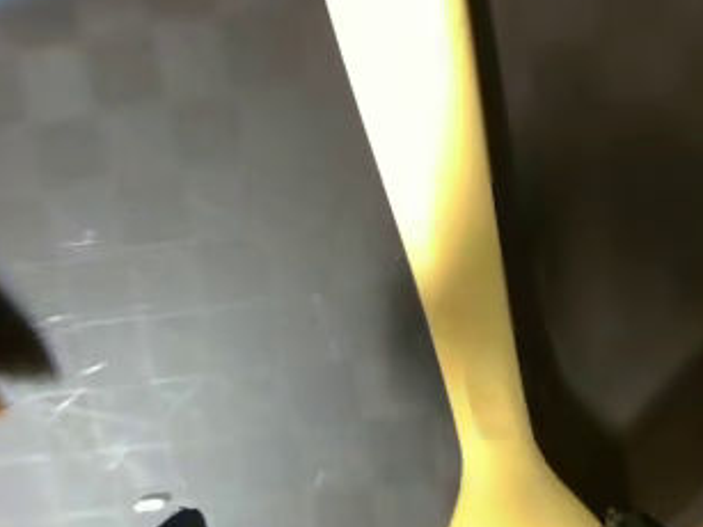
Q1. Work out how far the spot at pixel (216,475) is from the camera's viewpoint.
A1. 14.0 cm.

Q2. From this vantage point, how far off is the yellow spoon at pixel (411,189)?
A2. 12.1 cm.

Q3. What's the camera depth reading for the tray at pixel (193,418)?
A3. 13.8 cm.

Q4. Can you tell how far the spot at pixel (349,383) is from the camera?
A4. 13.4 cm.

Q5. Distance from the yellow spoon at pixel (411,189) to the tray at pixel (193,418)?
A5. 5.9 cm.

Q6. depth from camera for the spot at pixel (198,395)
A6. 13.8 cm.

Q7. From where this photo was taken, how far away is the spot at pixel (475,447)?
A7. 12.4 cm.

